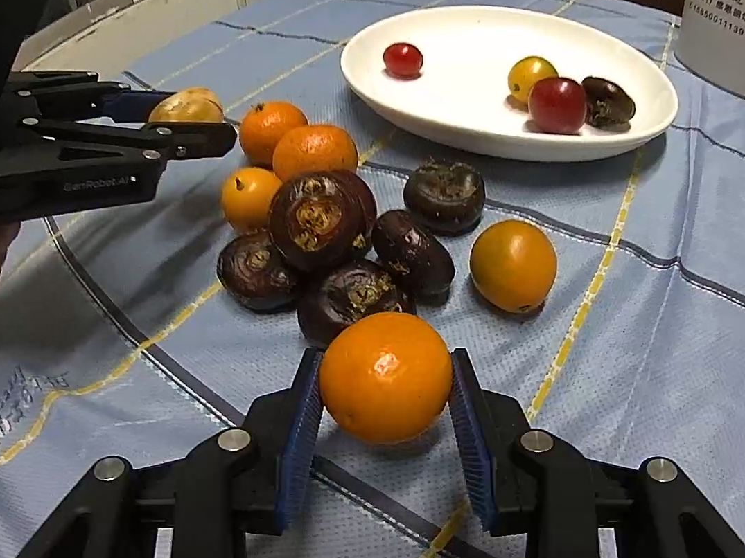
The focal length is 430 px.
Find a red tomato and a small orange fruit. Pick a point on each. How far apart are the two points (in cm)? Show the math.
Red tomato: pixel (556, 104), depth ≈ 23.1 cm
Small orange fruit: pixel (386, 373), depth ≈ 10.0 cm
Gap across the image ≈ 15.5 cm
Depth gap = 23.1 - 10.0 = 13.1 cm
Straight-line distance = √(gap across the image² + depth gap²) = √(15.5² + 13.1²) = 20.3 cm
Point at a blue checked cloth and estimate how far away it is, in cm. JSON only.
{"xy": [714, 251], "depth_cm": 18.8}
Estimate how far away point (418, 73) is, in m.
0.32
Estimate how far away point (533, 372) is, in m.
0.15
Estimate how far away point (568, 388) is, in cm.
14.8
